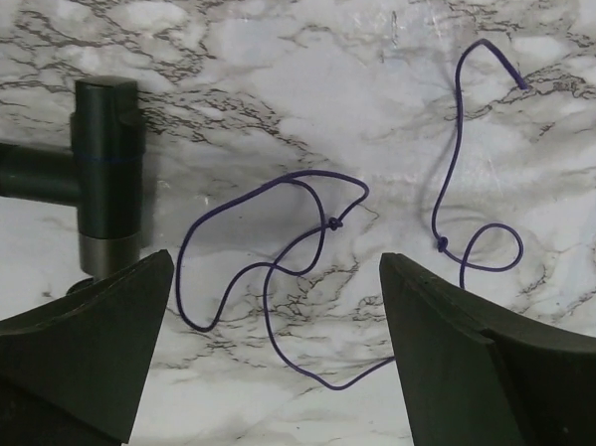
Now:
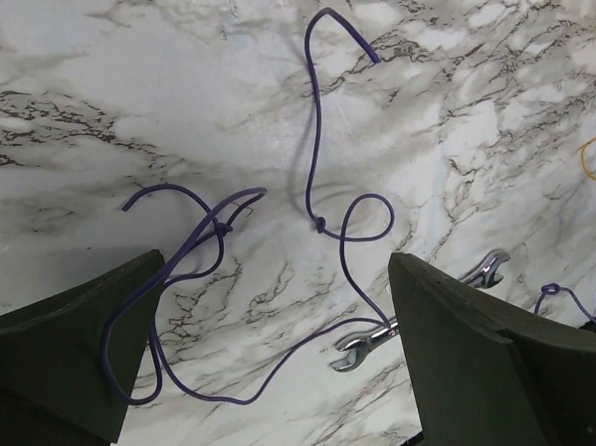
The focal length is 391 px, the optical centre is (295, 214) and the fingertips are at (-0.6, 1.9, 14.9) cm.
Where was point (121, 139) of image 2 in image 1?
[283, 135]
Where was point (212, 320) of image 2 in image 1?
[323, 307]
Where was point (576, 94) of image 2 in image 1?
out of view
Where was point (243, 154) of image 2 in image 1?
[379, 164]
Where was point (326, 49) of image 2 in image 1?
[477, 77]
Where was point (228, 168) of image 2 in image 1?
[363, 174]
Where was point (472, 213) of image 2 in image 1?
out of view
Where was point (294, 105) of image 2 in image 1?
[435, 126]
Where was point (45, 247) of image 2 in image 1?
[211, 209]
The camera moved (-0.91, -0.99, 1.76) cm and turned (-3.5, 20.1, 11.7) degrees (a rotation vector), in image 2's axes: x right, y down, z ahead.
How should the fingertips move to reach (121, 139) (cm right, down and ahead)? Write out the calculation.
Same point in image 1: (283, 135)
Lens distortion: small
With the camera's turn undone = (283, 135) rotated by (3.5, -20.1, -11.7) degrees = (117, 121)
Shift in y = 121 - 139 = -18 px
Pixels from centre = 121 - 214 = -93 px
Depth = (focal length × move down - pixels from centre × move ahead) / shift = (391 × (-0.99) - (-93) × 1.76) / (-18) = (-387.09 - (-163.68)) / (-18) = -223.41 / (-18) = 12.4 cm
Right of the camera = (x - centre x) × depth / focal length = (121 - 295) × 12.4 / 391 = -5.5 cm
Down from the camera = (y - centre y) × depth / focal length = (139 - 214) × 12.4 / 391 = -2.4 cm
Offset = (right, down, depth) - fingertips = (-5.5, -2.4, 12.4) - (-0.6, 1.9, 14.9) = (-4.9, -4.3, -2.5) cm
Between the fingers? no
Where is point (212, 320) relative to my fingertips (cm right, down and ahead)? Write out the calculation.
Same point in image 1: (323, 307)
Lens distortion: small
With the camera's turn undone = (323, 307) rotated by (3.5, -20.1, -11.7) degrees = (201, 291)
Shift in y = 291 - 320 = -29 px
Pixels from centre = 291 - 214 = 77 px
Depth = (focal length × move down - pixels from centre × move ahead) / shift = (391 × (-0.99) - 77 × 1.76) / (-29) = (-387.09 - 135.52) / (-29) = -522.61 / (-29) = 18.0 cm
Right of the camera = (x - centre x) × depth / focal length = (212 - 295) × 18.0 / 391 = -3.8 cm
Down from the camera = (y - centre y) × depth / focal length = (320 - 214) × 18.0 / 391 = 4.9 cm
Offset = (right, down, depth) - fingertips = (-3.8, 4.9, 18.0) - (-0.6, 1.9, 14.9) = (-3.2, 3.0, 3.1) cm
Between the fingers? no
